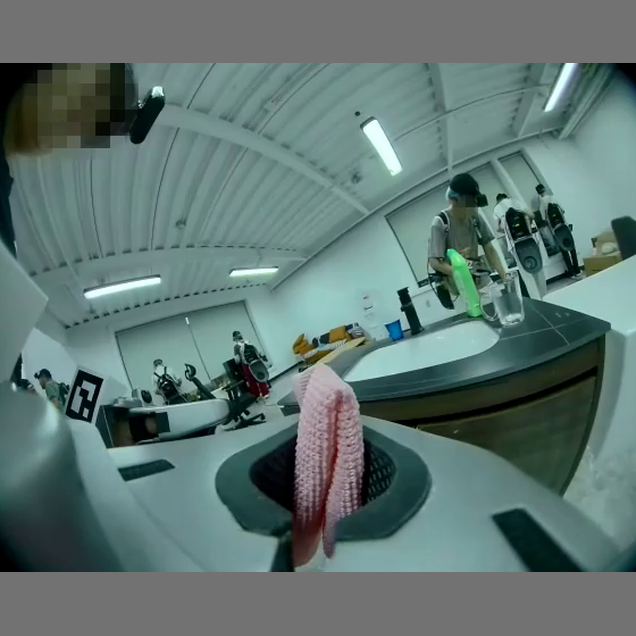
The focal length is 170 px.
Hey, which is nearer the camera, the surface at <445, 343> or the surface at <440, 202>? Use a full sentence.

Of the two, the surface at <445, 343> and the surface at <440, 202>, the one nearest the camera is the surface at <445, 343>.

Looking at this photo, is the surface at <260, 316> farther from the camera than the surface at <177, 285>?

Yep.

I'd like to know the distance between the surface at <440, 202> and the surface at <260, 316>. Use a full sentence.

Between the surface at <440, 202> and the surface at <260, 316>, the distance is 5.29 m.

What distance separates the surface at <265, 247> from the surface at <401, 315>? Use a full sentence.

The estimated distance from the surface at <401, 315> to the surface at <265, 247> is 3.28 m.

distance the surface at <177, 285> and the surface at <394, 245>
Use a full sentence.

The straight-line distance between the surface at <177, 285> and the surface at <394, 245> is 4.69 m.

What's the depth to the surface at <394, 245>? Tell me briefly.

The depth at the surface at <394, 245> is 3.36 m.

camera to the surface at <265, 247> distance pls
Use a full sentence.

The range from the camera to the surface at <265, 247> is 3.48 m.

